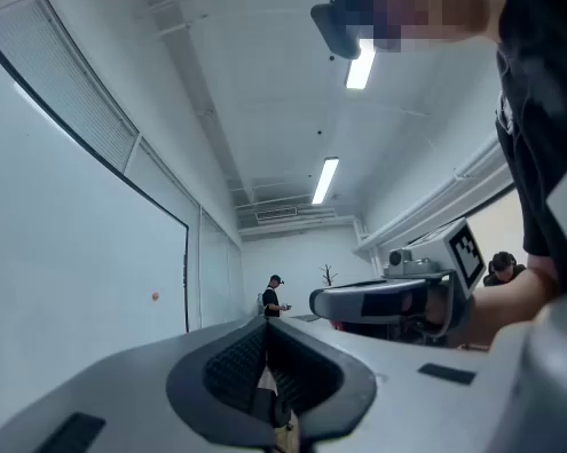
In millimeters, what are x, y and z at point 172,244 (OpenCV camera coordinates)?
(-520, 82, 711)

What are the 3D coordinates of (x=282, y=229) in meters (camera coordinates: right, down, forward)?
(-0.026, 0.069, 4.218)

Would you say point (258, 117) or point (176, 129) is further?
point (258, 117)

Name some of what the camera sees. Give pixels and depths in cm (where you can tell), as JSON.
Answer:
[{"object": "board", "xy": [38, 284]}, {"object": "magnet", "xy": [155, 297], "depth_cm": 52.4}]

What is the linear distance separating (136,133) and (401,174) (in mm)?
3882

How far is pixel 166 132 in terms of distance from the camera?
1.271 m

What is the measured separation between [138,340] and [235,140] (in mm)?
2579

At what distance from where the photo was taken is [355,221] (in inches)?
164.96

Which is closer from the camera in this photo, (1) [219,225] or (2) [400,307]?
(2) [400,307]

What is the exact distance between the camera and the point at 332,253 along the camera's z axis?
4308mm

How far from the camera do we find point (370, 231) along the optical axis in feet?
13.589

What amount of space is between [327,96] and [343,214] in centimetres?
295.2

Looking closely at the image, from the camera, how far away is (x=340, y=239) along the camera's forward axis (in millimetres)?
4450

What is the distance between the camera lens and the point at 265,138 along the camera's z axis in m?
2.508

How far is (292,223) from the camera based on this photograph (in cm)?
412.4

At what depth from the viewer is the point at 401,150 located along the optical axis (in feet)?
9.384

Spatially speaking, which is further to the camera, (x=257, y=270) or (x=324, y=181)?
(x=257, y=270)

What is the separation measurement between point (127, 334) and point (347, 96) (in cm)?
289.5
